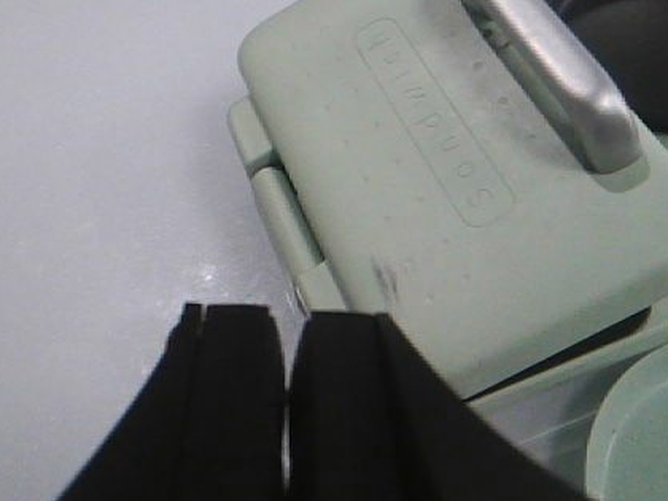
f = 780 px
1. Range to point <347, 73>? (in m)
0.432 m
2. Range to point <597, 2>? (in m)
0.517 m
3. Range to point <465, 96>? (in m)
0.400 m
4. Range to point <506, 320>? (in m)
0.353 m
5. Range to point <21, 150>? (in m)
0.578 m
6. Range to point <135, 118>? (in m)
0.584 m
